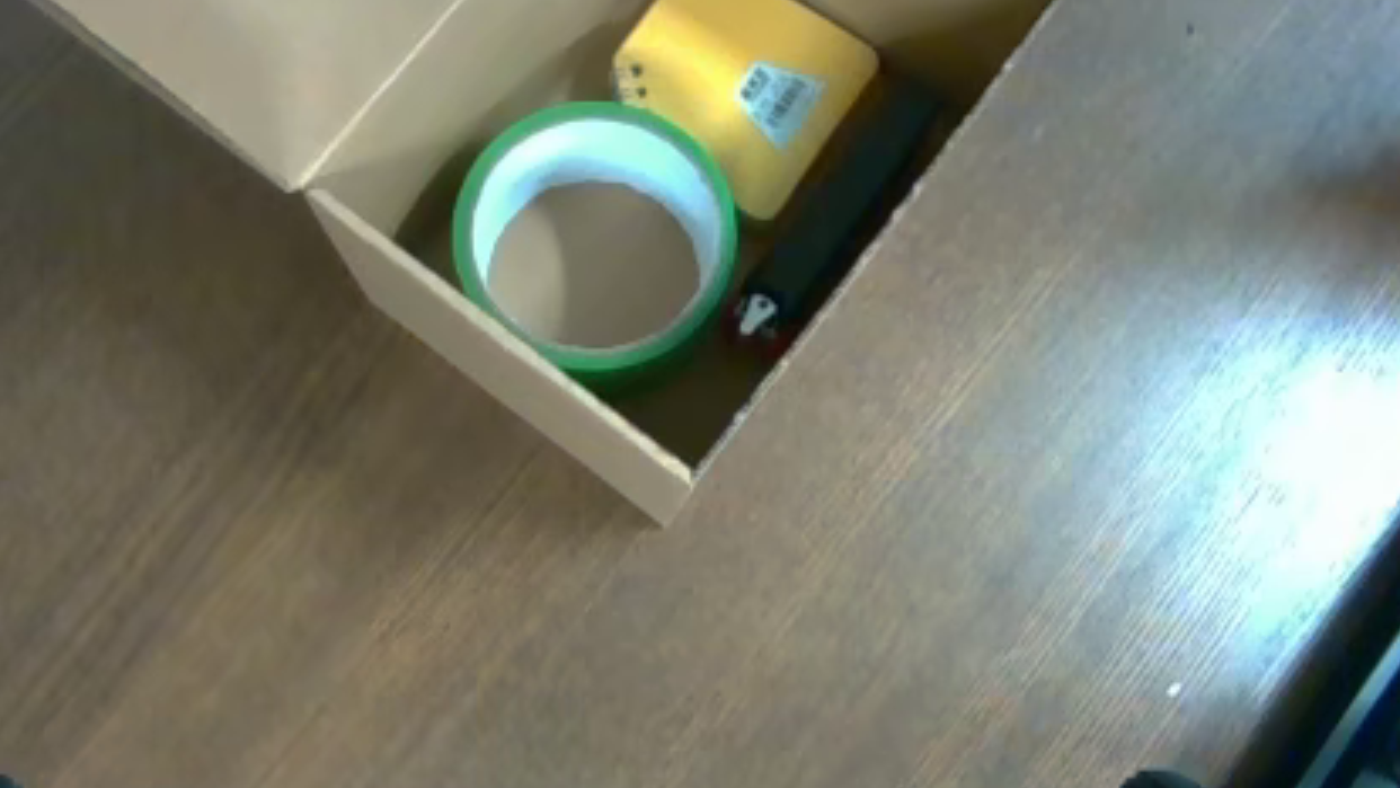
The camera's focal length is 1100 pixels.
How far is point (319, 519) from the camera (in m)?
0.383
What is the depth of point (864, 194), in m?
0.379
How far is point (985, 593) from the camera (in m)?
0.377
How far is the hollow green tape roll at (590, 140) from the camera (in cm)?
35.4
